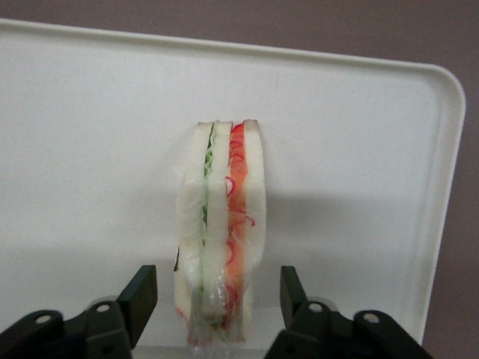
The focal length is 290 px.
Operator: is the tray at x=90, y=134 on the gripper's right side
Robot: no
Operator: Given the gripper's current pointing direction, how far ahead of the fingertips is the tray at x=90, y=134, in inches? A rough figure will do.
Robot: about 3 inches
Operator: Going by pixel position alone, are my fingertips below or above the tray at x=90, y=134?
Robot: below
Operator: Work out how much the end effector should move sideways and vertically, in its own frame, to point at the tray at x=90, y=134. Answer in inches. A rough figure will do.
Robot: 4 inches left, 3 inches up
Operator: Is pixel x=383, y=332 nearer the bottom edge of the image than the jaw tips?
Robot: yes
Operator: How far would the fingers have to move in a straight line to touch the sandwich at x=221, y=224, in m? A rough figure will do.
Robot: about 0.03 meters
